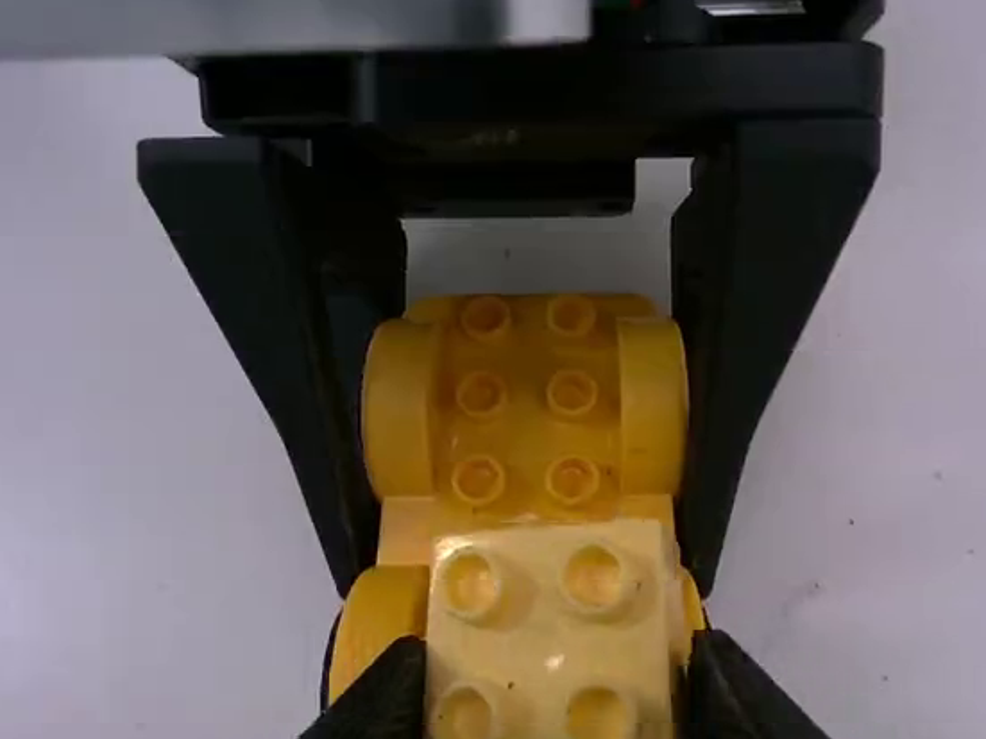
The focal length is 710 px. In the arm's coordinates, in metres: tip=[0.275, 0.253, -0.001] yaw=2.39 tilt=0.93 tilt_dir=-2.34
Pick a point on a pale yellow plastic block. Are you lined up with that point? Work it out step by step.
Pale yellow plastic block: pixel (555, 623)
Where the gripper would land if lowered straight down: (565, 673)
Offset right in the picture ≈ -0.001 m
Offset up in the picture ≈ 0.006 m
Picture right, in the arm's axes = (cos(yaw), sin(yaw)) = (cos(2.39), sin(2.39)) = (-0.731, 0.683)
Picture up, in the arm's axes = (-sin(yaw), cos(yaw)) = (-0.683, -0.731)
Move = offset right × picture right + offset up × picture up = -0.001 × (-0.731, 0.683) + 0.006 × (-0.683, -0.731) = (-0.003, -0.005) m
Goal = tip + move = (0.275, 0.253) + (-0.003, -0.005) = (0.272, 0.248) m
Distance to move = √((-0.003)² + (-0.005)²) = 0.006 m
Lined up (within 0.02 m)? 0.006 < 0.02, so yes
